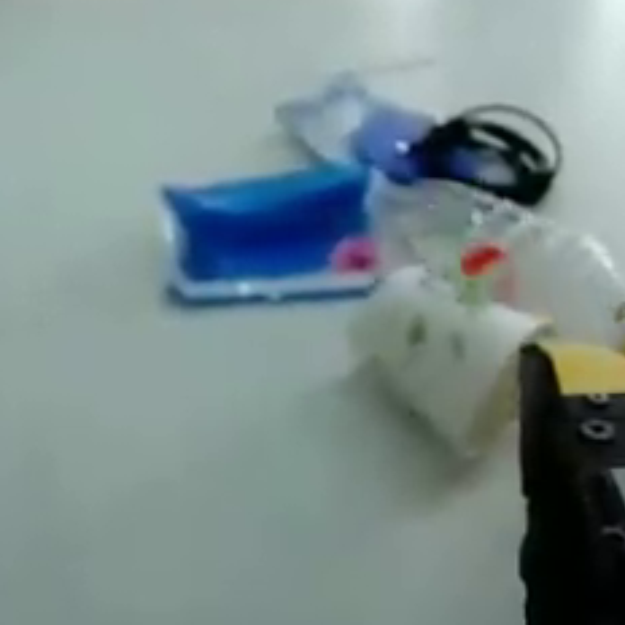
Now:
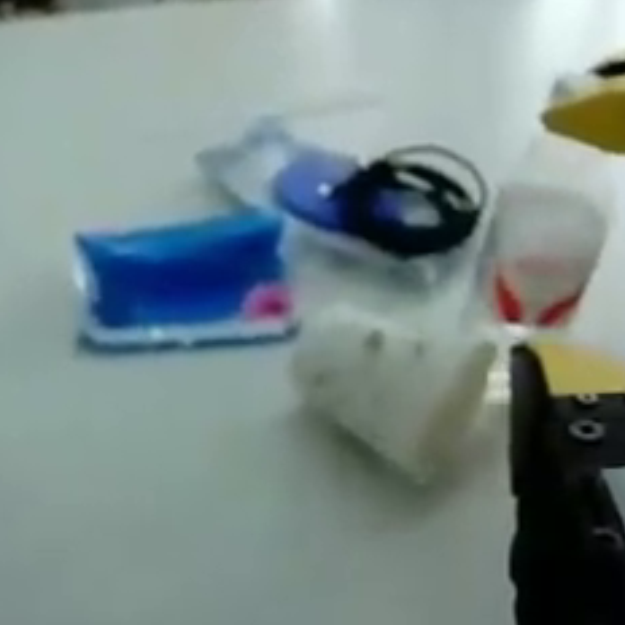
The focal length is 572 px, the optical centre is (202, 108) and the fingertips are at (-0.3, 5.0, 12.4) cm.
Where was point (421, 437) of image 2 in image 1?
[474, 412]
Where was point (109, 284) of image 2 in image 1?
[197, 236]
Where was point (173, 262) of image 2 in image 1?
[259, 216]
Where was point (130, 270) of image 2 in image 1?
[217, 223]
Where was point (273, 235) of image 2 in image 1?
[359, 189]
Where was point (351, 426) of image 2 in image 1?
[405, 397]
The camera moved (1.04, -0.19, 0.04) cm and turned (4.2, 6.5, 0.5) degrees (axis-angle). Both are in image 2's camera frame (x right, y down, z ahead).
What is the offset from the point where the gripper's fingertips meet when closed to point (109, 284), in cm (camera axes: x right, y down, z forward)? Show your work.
In image 1: (197, 236)
Lens distortion: too large to triangulate
Depth ≈ 32.7 cm
Right of the camera ≈ -5.6 cm
Down from the camera ≈ 10.5 cm
Offset = (right, down, depth) − fingertips = (-5.6, 10.5, 32.7) − (-0.3, 5.0, 12.4) = (-5.3, 5.5, 20.3) cm
Between the fingers? no
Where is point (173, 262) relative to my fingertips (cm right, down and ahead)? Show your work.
In image 1: (259, 216)
Lens distortion: too large to triangulate
Depth ≈ 33.4 cm
Right of the camera ≈ -1.7 cm
Down from the camera ≈ 9.2 cm
Offset = (right, down, depth) − fingertips = (-1.7, 9.2, 33.4) − (-0.3, 5.0, 12.4) = (-1.4, 4.2, 21.0) cm
Between the fingers? no
